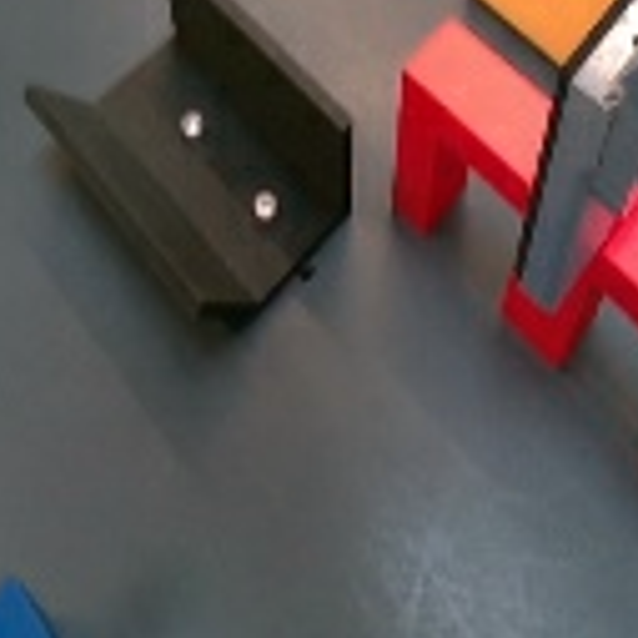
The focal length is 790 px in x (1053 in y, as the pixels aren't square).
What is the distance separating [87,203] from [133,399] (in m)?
0.081

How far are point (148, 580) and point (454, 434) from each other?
12.5 cm

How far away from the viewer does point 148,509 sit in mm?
307

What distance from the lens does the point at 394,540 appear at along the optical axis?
11.87 inches

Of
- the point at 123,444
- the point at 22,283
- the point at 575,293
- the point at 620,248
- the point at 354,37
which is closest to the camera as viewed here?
the point at 620,248

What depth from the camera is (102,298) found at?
0.343 metres

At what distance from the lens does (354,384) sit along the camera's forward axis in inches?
12.83

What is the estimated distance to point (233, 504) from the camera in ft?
1.009

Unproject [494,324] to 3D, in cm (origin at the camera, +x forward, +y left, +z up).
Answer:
(33.6, -7.6, -0.1)

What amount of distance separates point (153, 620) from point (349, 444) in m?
0.088

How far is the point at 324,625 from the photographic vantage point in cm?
29.0

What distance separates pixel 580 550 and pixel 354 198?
14.9 cm

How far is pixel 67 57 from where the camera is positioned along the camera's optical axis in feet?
1.302

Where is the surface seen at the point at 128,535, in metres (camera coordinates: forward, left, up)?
(0.303, 0.072, -0.061)

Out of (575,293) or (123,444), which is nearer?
(575,293)

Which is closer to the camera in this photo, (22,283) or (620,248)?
(620,248)

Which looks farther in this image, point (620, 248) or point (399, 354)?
point (399, 354)

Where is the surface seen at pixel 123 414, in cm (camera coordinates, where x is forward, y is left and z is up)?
(32.2, 7.9, -2.9)

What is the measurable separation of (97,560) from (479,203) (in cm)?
20.0

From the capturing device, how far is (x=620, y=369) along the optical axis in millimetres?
327

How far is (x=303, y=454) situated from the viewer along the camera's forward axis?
315 millimetres

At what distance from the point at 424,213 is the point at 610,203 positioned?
0.227 metres

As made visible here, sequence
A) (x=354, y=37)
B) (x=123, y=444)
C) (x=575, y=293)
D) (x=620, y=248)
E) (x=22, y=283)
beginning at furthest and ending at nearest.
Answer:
(x=354, y=37) > (x=22, y=283) > (x=123, y=444) > (x=575, y=293) > (x=620, y=248)
